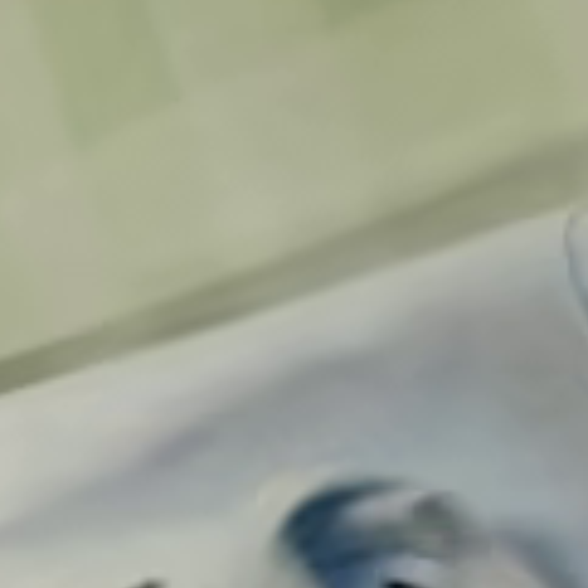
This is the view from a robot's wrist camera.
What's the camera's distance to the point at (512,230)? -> 175 mm
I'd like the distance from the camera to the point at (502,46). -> 165 mm
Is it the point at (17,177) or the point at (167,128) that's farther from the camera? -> The point at (17,177)
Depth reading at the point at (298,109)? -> 196 mm
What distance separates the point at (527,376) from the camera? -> 177 mm
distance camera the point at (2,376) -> 301 mm
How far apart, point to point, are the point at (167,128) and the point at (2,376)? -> 111 mm
